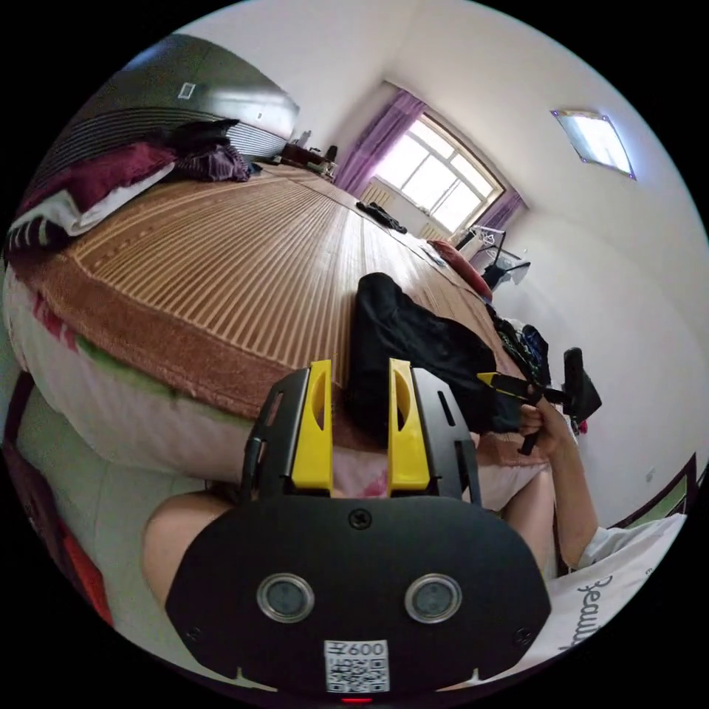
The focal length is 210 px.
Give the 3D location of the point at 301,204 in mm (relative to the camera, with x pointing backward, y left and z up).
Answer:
(-958, 324, 886)

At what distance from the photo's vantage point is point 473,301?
6.069ft

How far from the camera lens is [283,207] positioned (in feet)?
2.604

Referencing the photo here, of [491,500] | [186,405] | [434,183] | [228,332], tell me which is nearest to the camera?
[186,405]

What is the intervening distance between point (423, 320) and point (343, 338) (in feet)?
0.968

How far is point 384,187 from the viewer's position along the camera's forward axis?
4.823 meters

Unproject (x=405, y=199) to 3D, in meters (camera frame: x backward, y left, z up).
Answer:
(-5.014, -1.348, 4.802)

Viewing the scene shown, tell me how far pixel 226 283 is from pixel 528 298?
624.2 cm

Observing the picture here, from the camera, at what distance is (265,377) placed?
30.7 cm

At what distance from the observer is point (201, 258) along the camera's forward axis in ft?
1.170

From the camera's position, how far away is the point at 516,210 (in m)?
4.704

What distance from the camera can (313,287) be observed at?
0.525 metres

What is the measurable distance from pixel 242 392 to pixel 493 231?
6245 mm

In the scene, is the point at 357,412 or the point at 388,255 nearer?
the point at 357,412

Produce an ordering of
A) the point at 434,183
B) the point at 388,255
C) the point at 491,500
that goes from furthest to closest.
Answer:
the point at 434,183 → the point at 388,255 → the point at 491,500

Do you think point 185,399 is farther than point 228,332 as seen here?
No

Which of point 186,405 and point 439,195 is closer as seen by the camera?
point 186,405

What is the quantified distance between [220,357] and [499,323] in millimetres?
2234

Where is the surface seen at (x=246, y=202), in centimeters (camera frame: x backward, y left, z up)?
(-62.8, 45.8, 64.3)

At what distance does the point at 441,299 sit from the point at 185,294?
129.9 cm

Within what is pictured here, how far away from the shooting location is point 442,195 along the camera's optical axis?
15.928ft

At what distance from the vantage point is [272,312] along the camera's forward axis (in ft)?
1.297

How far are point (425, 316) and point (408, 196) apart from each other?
21.587 feet
